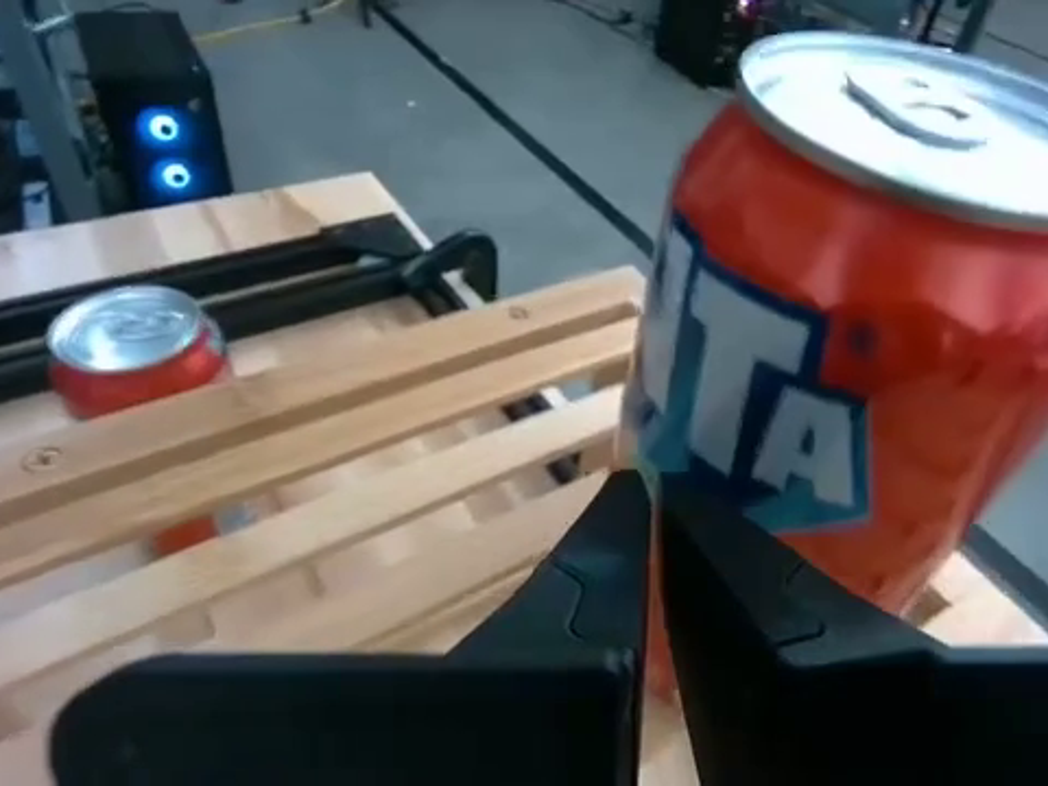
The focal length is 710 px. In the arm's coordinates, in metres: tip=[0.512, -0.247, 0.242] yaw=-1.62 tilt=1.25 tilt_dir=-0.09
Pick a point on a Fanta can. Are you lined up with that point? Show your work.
Fanta can: pixel (889, 328)
Spot straight below the gripper: (616, 717)
Offset right in the picture ≈ 0.023 m
Offset up in the picture ≈ 0.001 m
Picture right, in the arm's axes = (cos(yaw), sin(yaw)) = (cos(-1.62), sin(-1.62)) = (-0.049, -0.999)
Picture up, in the arm's axes = (-sin(yaw), cos(yaw)) = (0.999, -0.049)
Move = offset right · picture right + offset up · picture up = 0.023 · (-0.049, -0.999) + 0.001 · (0.999, -0.049) = (0.000, -0.023) m
Goal = tip + move = (0.512, -0.247) + (0.000, -0.023) = (0.512, -0.270) m
Distance to move = √(0.000² + (-0.023)²) = 0.023 m
Lined up (within 0.02 m)? 0.023 ≥ 0.02, so no
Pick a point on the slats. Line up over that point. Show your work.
Slats: pixel (298, 472)
Spot straight below the gripper: (616, 717)
Offset right in the picture ≈ -0.085 m
Offset up in the picture ≈ 0.061 m
Picture right, in the arm's axes = (cos(yaw), sin(yaw)) = (cos(-1.62), sin(-1.62)) = (-0.049, -0.999)
Picture up, in the arm's axes = (-sin(yaw), cos(yaw)) = (0.999, -0.049)
Move = offset right · picture right + offset up · picture up = -0.085 · (-0.049, -0.999) + 0.061 · (0.999, -0.049) = (0.065, 0.082) m
Goal = tip + move = (0.512, -0.247) + (0.065, 0.082) = (0.577, -0.165) m
Distance to move = √(0.065² + 0.082²) = 0.105 m
Already lined up (within 0.02 m)? 0.105 ≥ 0.02, so no
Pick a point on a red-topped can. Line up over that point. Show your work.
Red-topped can: pixel (134, 348)
Spot straight below the gripper: (616, 717)
Offset right in the picture ≈ -0.188 m
Offset up in the picture ≈ 0.158 m
Picture right, in the arm's axes = (cos(yaw), sin(yaw)) = (cos(-1.62), sin(-1.62)) = (-0.049, -0.999)
Picture up, in the arm's axes = (-sin(yaw), cos(yaw)) = (0.999, -0.049)
Move = offset right · picture right + offset up · picture up = -0.188 · (-0.049, -0.999) + 0.158 · (0.999, -0.049) = (0.167, 0.180) m
Goal = tip + move = (0.512, -0.247) + (0.167, 0.180) = (0.679, -0.067) m
Distance to move = √(0.167² + 0.180²) = 0.246 m
Already lined up (within 0.02 m)? 0.246 ≥ 0.02, so no
